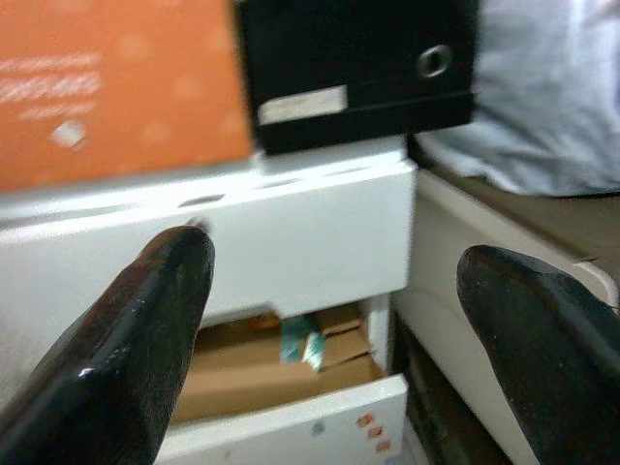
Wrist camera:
Compared with point (224, 361), is point (5, 249) closer to the camera? Answer in JSON. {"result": true}
Compared with point (140, 146), is point (215, 369) closer to the camera? Answer in JSON. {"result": false}
Distance between point (224, 361) and point (140, 146) please
[cm] Answer in JSON. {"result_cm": 31.7}
Compute the depth of point (62, 263) in camera coordinates. [cm] Answer in JSON. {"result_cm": 36.1}
Length of the straight line joining point (148, 145) and point (215, 369) (cm)? Answer in JSON. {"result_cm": 31.8}
Is point (310, 214) at less than 80 cm from the camera? Answer in JSON. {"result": true}
I want to know how far point (5, 249) is from point (62, 263). [cm] Answer in JSON. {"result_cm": 4.5}
what depth is point (148, 145) at
[cm] Answer in JSON. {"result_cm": 34.0}
